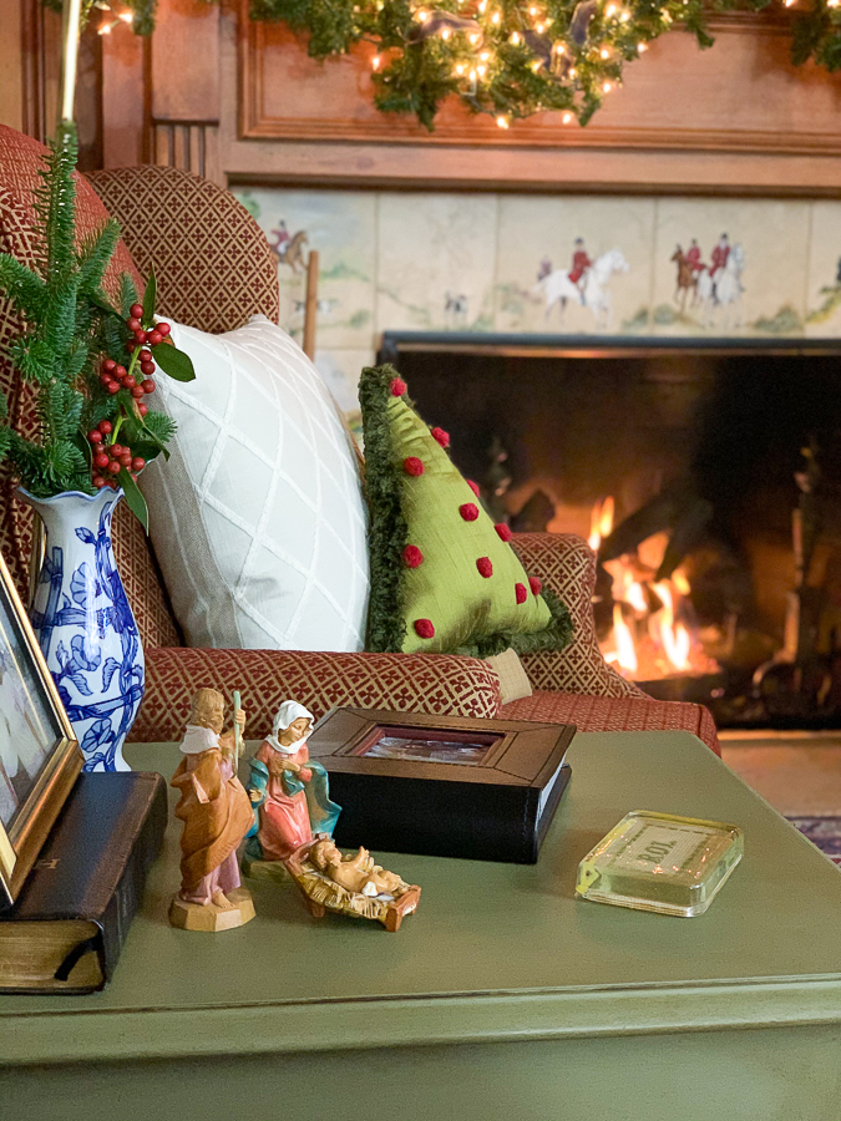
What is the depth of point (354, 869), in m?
0.698
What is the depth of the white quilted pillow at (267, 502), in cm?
127.1
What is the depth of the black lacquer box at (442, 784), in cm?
79.4
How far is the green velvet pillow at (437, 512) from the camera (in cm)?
144.7
